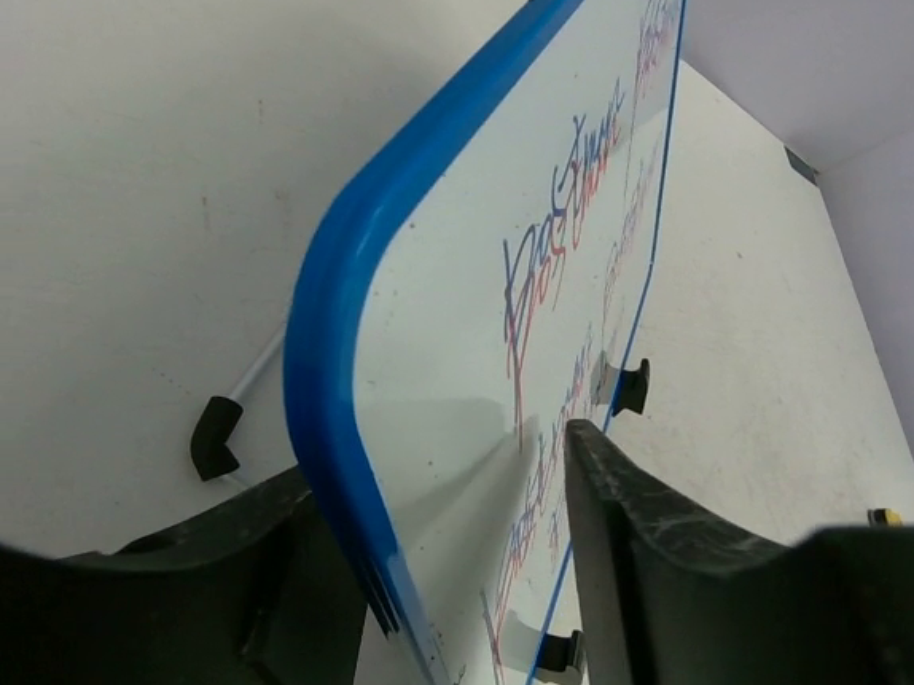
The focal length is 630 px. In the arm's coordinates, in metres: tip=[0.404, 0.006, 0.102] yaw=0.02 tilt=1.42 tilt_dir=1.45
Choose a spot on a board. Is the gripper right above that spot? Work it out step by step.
Board: pixel (475, 274)
Going straight down, the gripper lands at: (475, 431)
Gap right in the image ≈ -0.041 m
Gap up in the image ≈ 0.001 m
Image right, in the arm's axes = (cos(yaw), sin(yaw)) = (cos(0.02), sin(0.02)) = (1.000, 0.020)
Image up, in the arm's axes = (-sin(yaw), cos(yaw)) = (-0.020, 1.000)
Move = gap right * image right + gap up * image up = -0.041 * (1.000, 0.020) + 0.001 * (-0.020, 1.000) = (-0.041, 0.000) m
Target = tip + move = (0.404, 0.006) + (-0.041, 0.000) = (0.363, 0.006) m
Distance to move = sqrt((-0.041)^2 + 0.000^2) = 0.041 m
Lined up (within 0.02 m)? 0.041 >= 0.02, so no
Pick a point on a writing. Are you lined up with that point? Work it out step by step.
Writing: pixel (532, 263)
Going straight down, the gripper lands at: (475, 431)
Gap right in the image ≈ -0.020 m, ignoring height (the point only appears right of the landing spot because of the viewpoint)
Gap up in the image ≈ 0.018 m
Image right, in the arm's axes = (cos(yaw), sin(yaw)) = (cos(0.02), sin(0.02)) = (1.000, 0.020)
Image up, in the arm's axes = (-sin(yaw), cos(yaw)) = (-0.020, 1.000)
Move = gap right * image right + gap up * image up = -0.020 * (1.000, 0.020) + 0.018 * (-0.020, 1.000) = (-0.020, 0.018) m
Target = tip + move = (0.404, 0.006) + (-0.020, 0.018) = (0.384, 0.024) m
Distance to move = sqrt((-0.020)^2 + 0.018^2) = 0.027 m
Lined up (within 0.02 m)? 0.027 >= 0.02, so no
